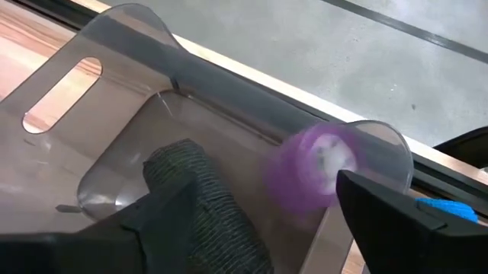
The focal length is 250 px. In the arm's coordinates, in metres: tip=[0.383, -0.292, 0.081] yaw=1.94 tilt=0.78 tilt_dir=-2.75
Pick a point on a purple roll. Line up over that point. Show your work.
Purple roll: pixel (308, 167)
Going straight down, the gripper lands at: (265, 208)
Offset right in the picture: about 0.023 m
Offset up in the picture: about 0.015 m
Picture right, in the arm's axes = (cos(yaw), sin(yaw)) = (cos(1.94), sin(1.94)) = (-0.361, 0.933)
Picture up, in the arm's axes = (-sin(yaw), cos(yaw)) = (-0.933, -0.361)
Move = offset right * picture right + offset up * picture up = 0.023 * (-0.361, 0.933) + 0.015 * (-0.933, -0.361) = (-0.022, 0.016) m
New position = tip + move = (0.383, -0.292) + (-0.022, 0.016) = (0.361, -0.276) m
Length of the move = sqrt((-0.022)^2 + 0.016^2) = 0.027 m
Lined up to begin with (within 0.02 m)? 0.027 >= 0.02, so no
